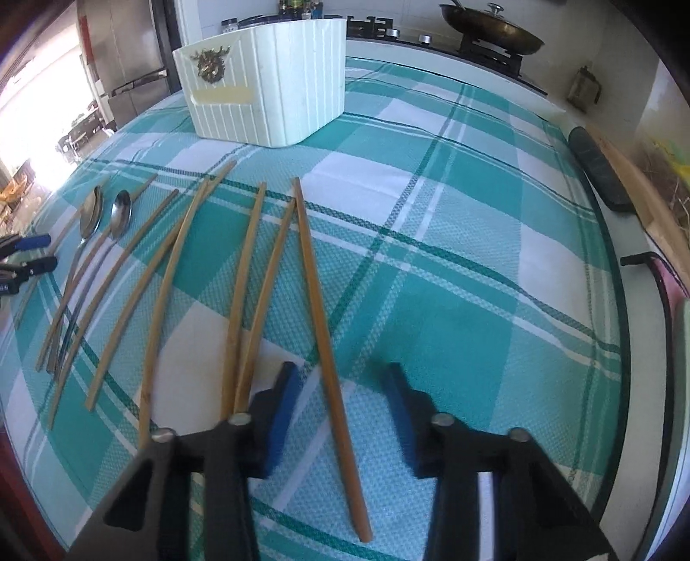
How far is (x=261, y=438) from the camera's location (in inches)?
2.76

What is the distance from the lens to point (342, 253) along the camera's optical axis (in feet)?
0.525

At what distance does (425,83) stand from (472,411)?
0.523 m

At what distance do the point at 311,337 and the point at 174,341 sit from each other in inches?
3.22

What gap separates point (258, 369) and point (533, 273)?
19.0 centimetres

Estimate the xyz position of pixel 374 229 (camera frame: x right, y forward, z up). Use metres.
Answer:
(0.022, 0.169, 0.045)

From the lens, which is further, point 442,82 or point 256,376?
point 442,82

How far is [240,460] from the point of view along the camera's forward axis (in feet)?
0.203

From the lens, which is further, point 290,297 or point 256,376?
point 290,297

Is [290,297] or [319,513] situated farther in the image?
[290,297]

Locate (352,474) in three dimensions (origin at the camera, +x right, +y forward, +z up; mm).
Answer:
(6, 102, -81)

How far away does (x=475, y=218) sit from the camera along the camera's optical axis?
17.8 centimetres

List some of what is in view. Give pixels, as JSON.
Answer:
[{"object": "wooden cutting board", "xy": [647, 194]}, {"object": "lidded wok", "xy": [492, 30]}]

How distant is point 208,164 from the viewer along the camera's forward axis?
0.694 ft

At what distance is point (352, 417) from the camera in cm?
11.6

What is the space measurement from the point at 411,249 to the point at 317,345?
0.084 metres

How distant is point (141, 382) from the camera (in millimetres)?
116

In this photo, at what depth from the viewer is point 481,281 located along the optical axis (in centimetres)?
15.1
